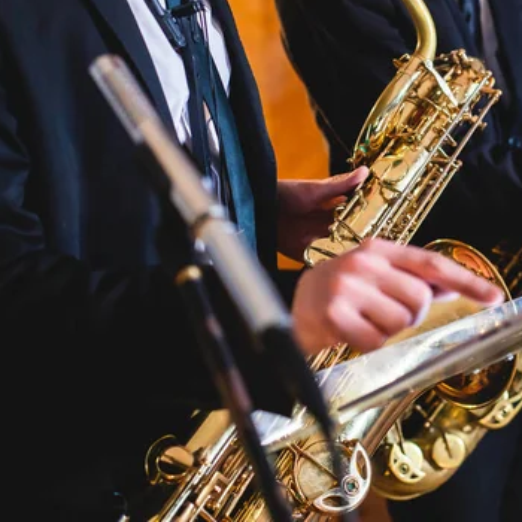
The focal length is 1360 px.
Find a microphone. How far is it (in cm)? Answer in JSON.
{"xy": [212, 234], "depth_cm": 95.4}
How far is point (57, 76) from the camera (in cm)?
123.3
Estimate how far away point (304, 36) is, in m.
1.708
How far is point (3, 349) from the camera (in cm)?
119.0
